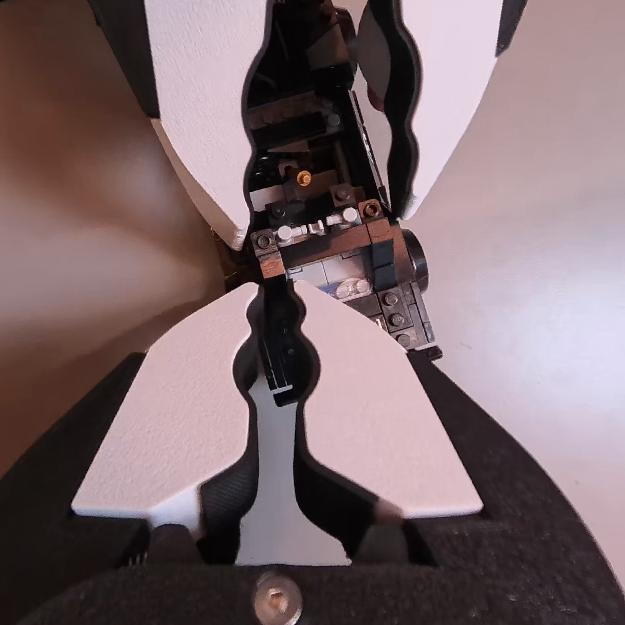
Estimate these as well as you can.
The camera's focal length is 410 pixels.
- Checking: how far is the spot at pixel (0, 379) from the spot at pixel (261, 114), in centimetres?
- roughly 15.5 cm
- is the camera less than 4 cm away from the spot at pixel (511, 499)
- no
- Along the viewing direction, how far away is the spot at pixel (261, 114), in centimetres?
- roughly 15.8 cm
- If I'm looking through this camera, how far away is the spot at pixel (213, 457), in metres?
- roughly 0.070 m
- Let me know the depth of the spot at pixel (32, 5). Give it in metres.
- roughly 0.175 m
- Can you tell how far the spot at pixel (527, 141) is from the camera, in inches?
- roughly 7.7 in
